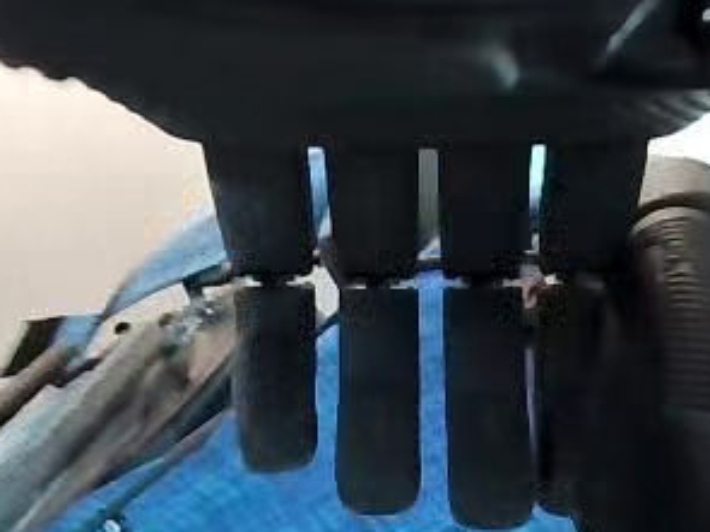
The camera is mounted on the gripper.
> Give the depth of pixel (398,241) relative to the camera. Report lengths in cm.
11.6 cm
> i need the depth for pixel (37,1)
Report lengths in cm.
7.3 cm
> Find the distance between pixel (492,234) and the camera. Report lengths in cm.
10.8 cm
> How far would I have to move to get from pixel (436,109) to pixel (434,157) in a straight line? Report lengths in cm.
3.2 cm
> which one is more distant pixel (280,456) or pixel (648,330)
pixel (280,456)
> closer to camera: pixel (434,157) or pixel (436,109)?
pixel (436,109)
> Say how far pixel (492,234) is from pixel (37,1). Report lengths in cm.
6.2 cm
> What's the straight distance from pixel (398,241) over to pixel (648,330)? Report lengths in cm.
4.4 cm
